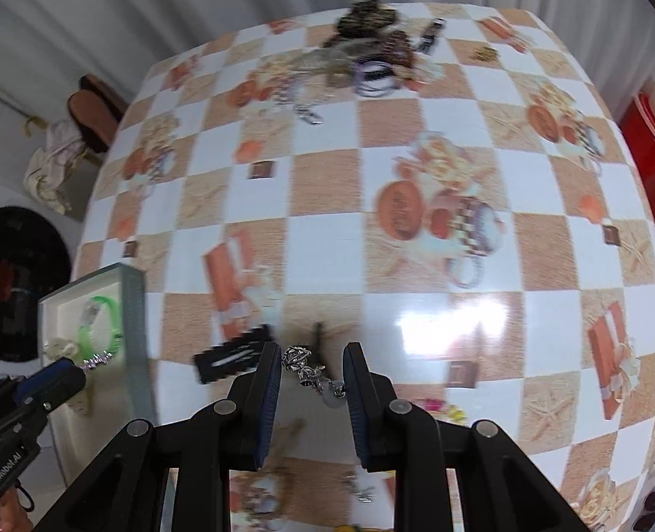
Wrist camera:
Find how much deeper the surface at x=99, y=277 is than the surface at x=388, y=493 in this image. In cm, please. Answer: ~7.8 centimeters
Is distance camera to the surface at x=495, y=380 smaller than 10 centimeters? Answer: no
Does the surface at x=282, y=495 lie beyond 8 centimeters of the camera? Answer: yes
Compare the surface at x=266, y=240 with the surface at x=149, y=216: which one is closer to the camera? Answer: the surface at x=266, y=240
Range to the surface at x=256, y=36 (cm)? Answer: ~35.0 centimeters
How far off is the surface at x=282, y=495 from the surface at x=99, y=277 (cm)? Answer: ~28.5 centimeters
